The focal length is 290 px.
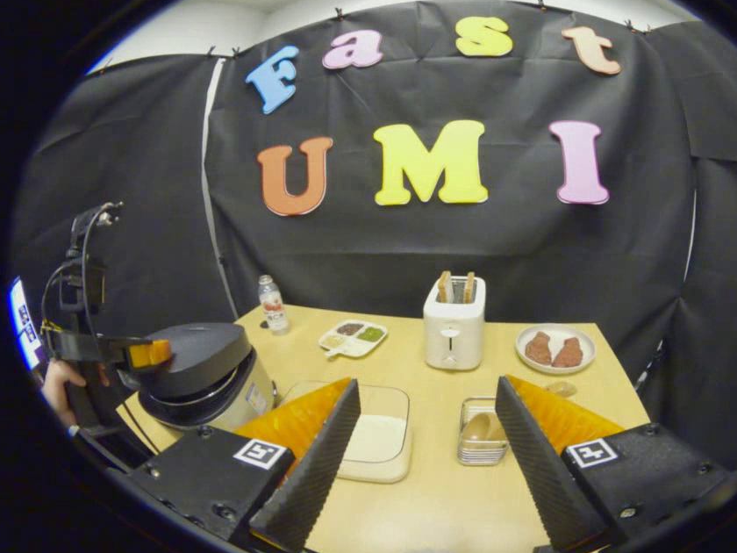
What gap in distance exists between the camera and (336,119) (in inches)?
33.87

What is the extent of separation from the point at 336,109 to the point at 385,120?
20.0cm

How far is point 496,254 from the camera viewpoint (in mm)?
792

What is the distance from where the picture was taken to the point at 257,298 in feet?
3.798

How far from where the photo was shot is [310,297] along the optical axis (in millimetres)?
1095

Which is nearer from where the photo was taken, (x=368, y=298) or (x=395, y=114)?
(x=395, y=114)

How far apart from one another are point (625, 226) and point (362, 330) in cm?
88.3

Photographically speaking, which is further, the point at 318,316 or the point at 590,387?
the point at 318,316

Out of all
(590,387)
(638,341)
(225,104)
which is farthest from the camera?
(225,104)

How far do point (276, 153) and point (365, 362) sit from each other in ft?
2.976

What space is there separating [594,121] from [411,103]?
1.966ft

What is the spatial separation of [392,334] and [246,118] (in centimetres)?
117.2

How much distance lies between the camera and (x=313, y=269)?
3.455ft

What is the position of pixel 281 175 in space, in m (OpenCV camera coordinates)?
(-0.350, -0.426, 0.994)

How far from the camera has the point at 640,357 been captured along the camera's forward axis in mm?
639

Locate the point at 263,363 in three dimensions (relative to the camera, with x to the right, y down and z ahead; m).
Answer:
(-0.295, 0.263, 0.706)

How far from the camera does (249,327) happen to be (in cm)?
92.5

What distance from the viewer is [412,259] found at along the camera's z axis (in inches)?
35.53

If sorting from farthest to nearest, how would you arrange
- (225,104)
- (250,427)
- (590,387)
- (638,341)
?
(225,104), (638,341), (590,387), (250,427)

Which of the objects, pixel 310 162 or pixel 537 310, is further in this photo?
pixel 310 162

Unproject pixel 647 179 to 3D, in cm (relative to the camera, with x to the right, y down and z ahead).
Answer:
(83.5, -35.2, 49.8)

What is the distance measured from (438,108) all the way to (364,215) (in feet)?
1.558

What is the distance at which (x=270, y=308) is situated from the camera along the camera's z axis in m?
0.813
